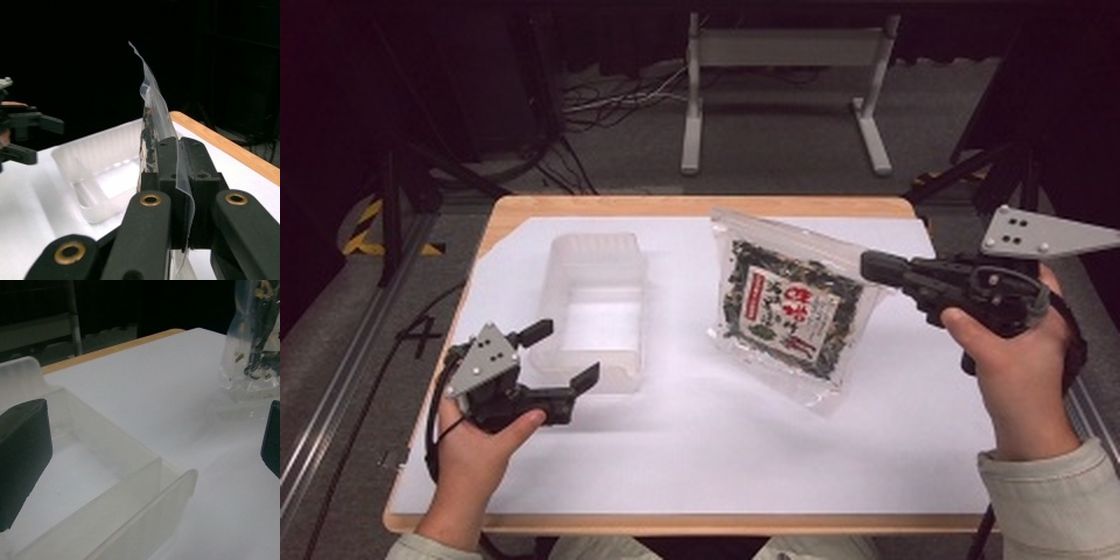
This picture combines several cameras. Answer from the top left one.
distance camera the spot at pixel (175, 198)
Answer in a sentence.

The distance between the lens and the spot at pixel (175, 198) is 0.076 metres.

Out of the spot at pixel (194, 107) and the spot at pixel (82, 167), which is closer in? Answer in a sentence.

Comparing how far the spot at pixel (194, 107) and the spot at pixel (82, 167) are from the camera, the nearer is the spot at pixel (82, 167).

Roughly how far is the spot at pixel (223, 166) from the spot at pixel (208, 198) in the actual scene? Answer in a sentence.

The distance from the spot at pixel (223, 166) to the spot at pixel (208, 198) is 0.504 metres.

Which is closest to the camera between the spot at pixel (34, 208) and the spot at pixel (208, 198)? Answer in a sentence.

In the depth comparison of the spot at pixel (34, 208) and the spot at pixel (208, 198), the closer one is the spot at pixel (208, 198).

The spot at pixel (175, 198) from the spot at pixel (188, 107), distance? Answer in a sentence.

The segment joining the spot at pixel (175, 198) and the spot at pixel (188, 107) has a length of 1.725 metres.

Distance from camera: which is greater, the spot at pixel (188, 107) or the spot at pixel (223, 166)? Answer in a sentence.

Seen from the camera, of the spot at pixel (188, 107) and the spot at pixel (223, 166) the further one is the spot at pixel (188, 107).

